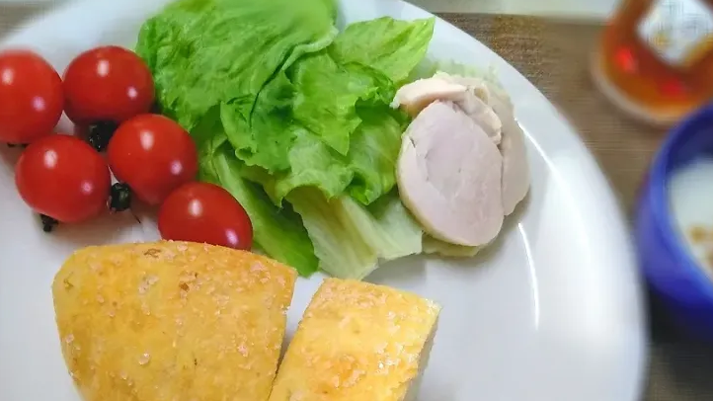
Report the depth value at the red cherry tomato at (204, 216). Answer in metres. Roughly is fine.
0.32
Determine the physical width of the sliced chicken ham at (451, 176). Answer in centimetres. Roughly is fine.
4
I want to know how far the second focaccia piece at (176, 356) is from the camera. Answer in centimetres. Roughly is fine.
28
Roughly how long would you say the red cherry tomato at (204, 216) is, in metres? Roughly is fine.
0.03
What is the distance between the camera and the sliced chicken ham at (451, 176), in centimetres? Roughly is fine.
33
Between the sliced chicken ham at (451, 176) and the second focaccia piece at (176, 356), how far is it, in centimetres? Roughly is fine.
12
